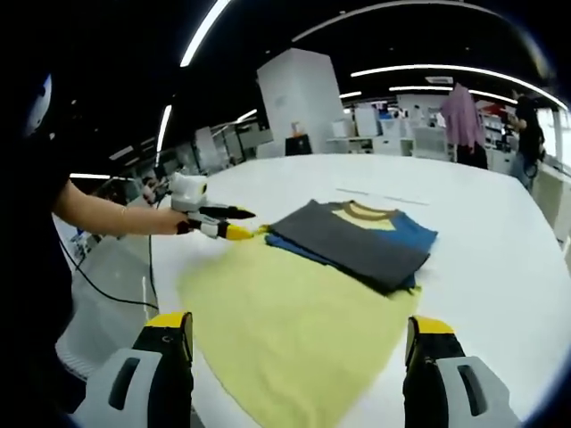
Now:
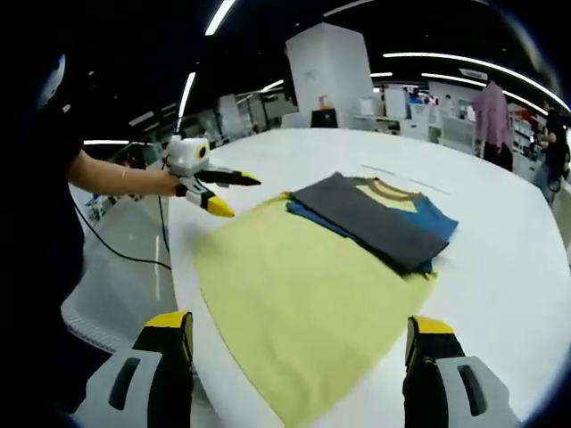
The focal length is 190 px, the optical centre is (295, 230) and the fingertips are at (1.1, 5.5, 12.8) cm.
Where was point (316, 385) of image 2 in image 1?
[313, 410]
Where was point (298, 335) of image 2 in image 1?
[289, 364]
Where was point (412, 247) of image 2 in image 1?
[393, 265]
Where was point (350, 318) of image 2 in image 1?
[338, 343]
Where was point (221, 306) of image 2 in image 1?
[211, 342]
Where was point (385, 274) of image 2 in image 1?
[368, 295]
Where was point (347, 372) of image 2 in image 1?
[343, 393]
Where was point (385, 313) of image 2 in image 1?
[373, 333]
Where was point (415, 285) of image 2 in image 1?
[400, 302]
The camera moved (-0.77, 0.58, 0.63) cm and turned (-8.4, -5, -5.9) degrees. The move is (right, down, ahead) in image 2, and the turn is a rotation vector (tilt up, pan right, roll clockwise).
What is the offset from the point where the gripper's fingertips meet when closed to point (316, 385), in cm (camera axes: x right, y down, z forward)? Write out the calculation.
In image 1: (313, 410)
Lens distortion: too large to triangulate
Depth by eye ≈ 12.8 cm
Right of the camera ≈ 1.9 cm
Down from the camera ≈ 13.9 cm
Offset = (right, down, depth) − fingertips = (1.9, 13.9, 12.8) − (1.1, 5.5, 12.8) = (0.8, 8.4, 0.0) cm
Would closing now pinch that exact spot? no
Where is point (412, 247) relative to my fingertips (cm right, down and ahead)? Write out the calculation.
In image 1: (393, 265)
Lens distortion: too large to triangulate
Depth by eye ≈ 22.4 cm
Right of the camera ≈ 15.9 cm
Down from the camera ≈ 2.4 cm
Offset = (right, down, depth) − fingertips = (15.9, 2.4, 22.4) − (1.1, 5.5, 12.8) = (14.8, -3.1, 9.6) cm
Would closing now pinch that exact spot? no
